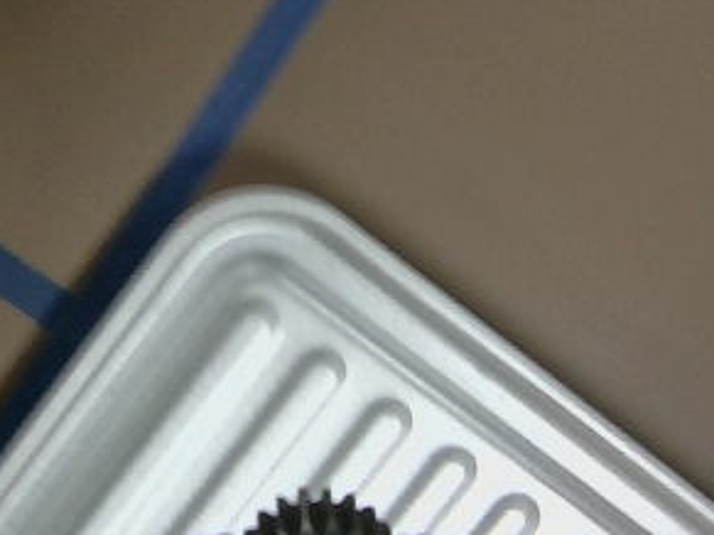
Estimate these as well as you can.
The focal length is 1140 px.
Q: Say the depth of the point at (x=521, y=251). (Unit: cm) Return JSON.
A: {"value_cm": 26.9}
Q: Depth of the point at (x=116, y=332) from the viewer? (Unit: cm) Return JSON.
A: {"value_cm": 24.7}
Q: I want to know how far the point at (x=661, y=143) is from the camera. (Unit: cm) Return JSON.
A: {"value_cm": 27.0}
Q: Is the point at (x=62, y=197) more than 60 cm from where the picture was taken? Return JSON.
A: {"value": false}
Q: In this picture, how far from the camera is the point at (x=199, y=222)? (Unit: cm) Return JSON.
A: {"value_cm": 24.4}
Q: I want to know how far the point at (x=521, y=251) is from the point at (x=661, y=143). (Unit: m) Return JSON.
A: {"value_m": 0.040}
